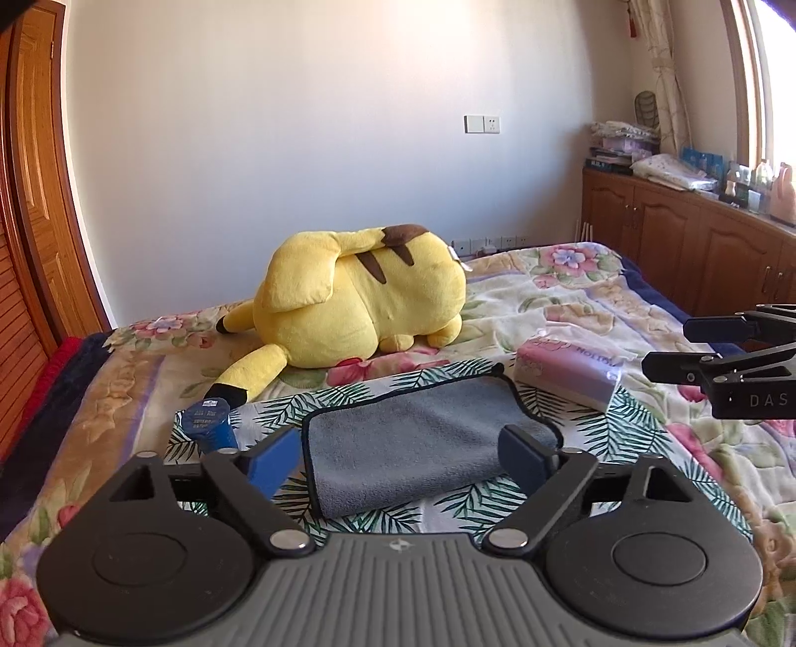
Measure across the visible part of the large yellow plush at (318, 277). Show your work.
Physical size ≈ 22.7 cm
Edges: (305, 232), (342, 360)
Size in the image = sqrt((342 - 305)^2 + (360 - 232)^2) = 133 px
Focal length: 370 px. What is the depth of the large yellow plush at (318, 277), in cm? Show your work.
Distance from the camera = focal length * physical size / size in the image = 370 * 22.7 / 133 = 63.2 cm
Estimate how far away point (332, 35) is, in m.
1.104
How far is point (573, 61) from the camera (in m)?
1.303
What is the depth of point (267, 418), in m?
0.500
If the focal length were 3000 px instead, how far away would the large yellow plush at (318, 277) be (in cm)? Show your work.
Distance from the camera = focal length * physical size / size in the image = 3000 * 22.7 / 133 = 512.0 cm
